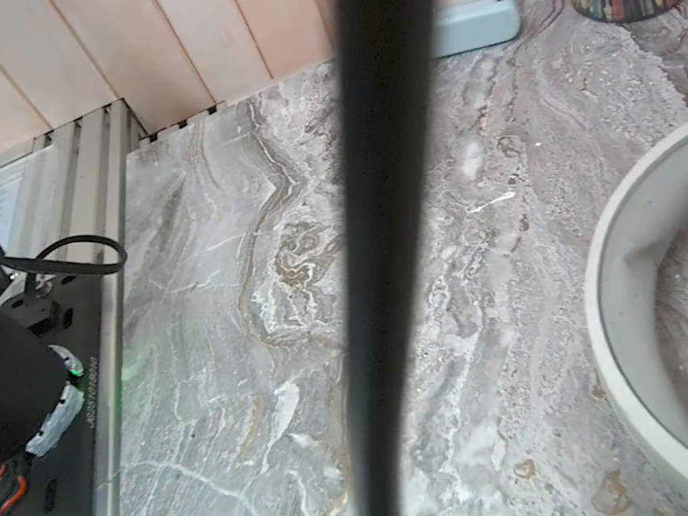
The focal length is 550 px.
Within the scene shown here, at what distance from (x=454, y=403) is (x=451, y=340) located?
0.03 metres

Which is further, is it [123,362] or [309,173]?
[309,173]

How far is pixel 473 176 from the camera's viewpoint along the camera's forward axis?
332 mm

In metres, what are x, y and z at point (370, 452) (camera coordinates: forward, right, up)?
(0.064, 0.003, -0.021)

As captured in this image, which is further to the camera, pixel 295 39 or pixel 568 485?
pixel 295 39

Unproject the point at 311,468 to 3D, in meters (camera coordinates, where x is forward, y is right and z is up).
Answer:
(0.256, -0.014, -0.090)

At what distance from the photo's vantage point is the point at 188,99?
1.883 feet

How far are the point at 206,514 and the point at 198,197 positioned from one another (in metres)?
0.22

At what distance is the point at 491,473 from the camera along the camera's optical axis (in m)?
0.23

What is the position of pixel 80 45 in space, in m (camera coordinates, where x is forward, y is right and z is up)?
(0.518, -0.236, 0.182)

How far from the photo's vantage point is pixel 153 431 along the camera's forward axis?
29.9 centimetres

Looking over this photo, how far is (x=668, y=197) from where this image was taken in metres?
0.22

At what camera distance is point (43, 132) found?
1.840 feet

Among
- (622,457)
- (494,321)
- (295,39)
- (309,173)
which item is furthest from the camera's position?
(295,39)

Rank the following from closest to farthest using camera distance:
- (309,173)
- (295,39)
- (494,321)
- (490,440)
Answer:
(490,440), (494,321), (309,173), (295,39)

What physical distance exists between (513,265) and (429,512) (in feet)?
0.41

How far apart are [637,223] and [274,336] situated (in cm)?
19.4

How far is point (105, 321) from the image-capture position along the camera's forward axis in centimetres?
36.6

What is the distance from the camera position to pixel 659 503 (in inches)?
7.73

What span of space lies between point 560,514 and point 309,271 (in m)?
0.18

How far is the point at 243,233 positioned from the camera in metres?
0.37

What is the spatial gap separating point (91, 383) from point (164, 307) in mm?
55

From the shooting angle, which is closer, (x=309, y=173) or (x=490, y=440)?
(x=490, y=440)
